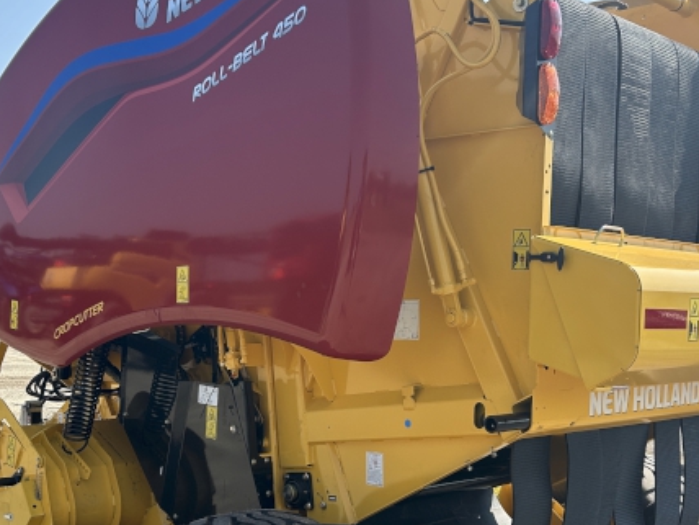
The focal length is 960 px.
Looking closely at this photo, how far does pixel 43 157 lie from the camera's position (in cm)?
397

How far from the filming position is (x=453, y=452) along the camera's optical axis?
9.37 feet

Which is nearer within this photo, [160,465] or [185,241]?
[185,241]

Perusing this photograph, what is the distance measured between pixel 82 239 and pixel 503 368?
171cm

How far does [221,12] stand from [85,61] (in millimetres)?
844

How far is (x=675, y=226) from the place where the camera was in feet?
11.7

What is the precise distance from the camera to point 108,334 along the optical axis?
3.45 m

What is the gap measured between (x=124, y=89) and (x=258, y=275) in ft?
3.50

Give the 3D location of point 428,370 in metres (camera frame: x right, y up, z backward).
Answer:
(0.25, -0.34, -2.98)

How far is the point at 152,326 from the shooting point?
10.7 ft

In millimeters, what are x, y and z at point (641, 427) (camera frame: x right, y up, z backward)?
(1028, -583, -3357)

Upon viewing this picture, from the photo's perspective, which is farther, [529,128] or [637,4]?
[637,4]

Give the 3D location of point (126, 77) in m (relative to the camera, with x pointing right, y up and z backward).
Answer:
(-0.81, 0.66, -3.49)

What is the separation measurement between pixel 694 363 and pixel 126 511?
2420 mm

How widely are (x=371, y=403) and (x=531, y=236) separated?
75cm

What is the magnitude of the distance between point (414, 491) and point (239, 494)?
0.71m

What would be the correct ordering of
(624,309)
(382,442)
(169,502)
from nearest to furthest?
(624,309) → (382,442) → (169,502)

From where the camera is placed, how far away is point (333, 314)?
263cm

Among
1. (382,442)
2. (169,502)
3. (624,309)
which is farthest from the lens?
(169,502)

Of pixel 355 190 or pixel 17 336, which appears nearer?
pixel 355 190

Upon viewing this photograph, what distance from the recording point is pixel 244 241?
292cm

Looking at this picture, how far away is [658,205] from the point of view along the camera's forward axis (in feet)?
11.3

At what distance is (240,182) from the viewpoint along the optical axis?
9.71 feet
